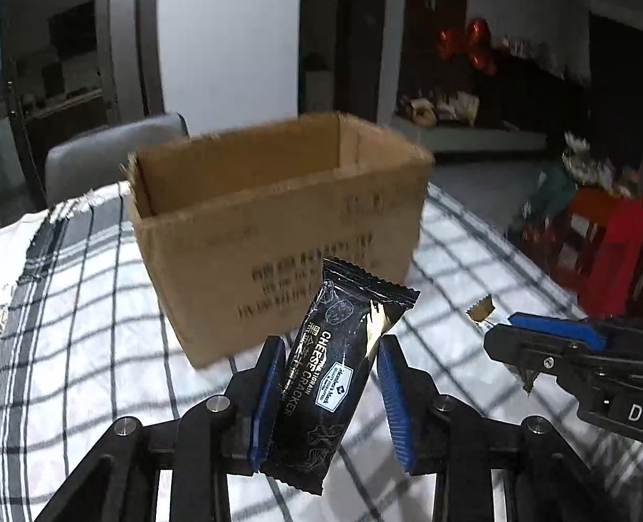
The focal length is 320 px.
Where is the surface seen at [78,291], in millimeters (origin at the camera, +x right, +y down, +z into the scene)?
(-309, 37, 317)

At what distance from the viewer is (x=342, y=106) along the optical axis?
3151 mm

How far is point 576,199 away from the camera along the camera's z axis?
46.5 centimetres

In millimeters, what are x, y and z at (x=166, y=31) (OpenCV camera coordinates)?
(-618, -902, 899)

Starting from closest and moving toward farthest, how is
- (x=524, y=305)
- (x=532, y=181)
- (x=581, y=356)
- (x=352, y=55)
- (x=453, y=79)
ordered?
(x=581, y=356) < (x=524, y=305) < (x=453, y=79) < (x=532, y=181) < (x=352, y=55)

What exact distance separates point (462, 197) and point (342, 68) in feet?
6.498

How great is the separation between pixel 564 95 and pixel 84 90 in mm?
5338

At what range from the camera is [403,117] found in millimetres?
2223

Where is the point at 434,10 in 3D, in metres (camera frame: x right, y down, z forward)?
(0.872, -1.972, 1.808)

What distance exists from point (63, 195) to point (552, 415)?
0.888 meters

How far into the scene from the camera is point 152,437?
0.213 feet

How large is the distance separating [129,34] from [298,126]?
4.172 ft

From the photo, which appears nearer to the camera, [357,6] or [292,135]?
[292,135]

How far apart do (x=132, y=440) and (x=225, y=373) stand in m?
0.203

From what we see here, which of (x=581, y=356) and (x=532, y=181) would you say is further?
(x=532, y=181)

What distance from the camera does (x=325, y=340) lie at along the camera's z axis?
11.9cm

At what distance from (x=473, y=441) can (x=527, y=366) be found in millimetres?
78

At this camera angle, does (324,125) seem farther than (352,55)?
No

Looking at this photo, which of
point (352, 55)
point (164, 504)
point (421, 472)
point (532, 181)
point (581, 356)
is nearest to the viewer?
point (421, 472)

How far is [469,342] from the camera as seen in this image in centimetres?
28.0

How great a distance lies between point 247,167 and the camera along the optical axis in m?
0.317

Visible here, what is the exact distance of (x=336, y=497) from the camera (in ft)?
0.573

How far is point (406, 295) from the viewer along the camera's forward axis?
0.406 ft
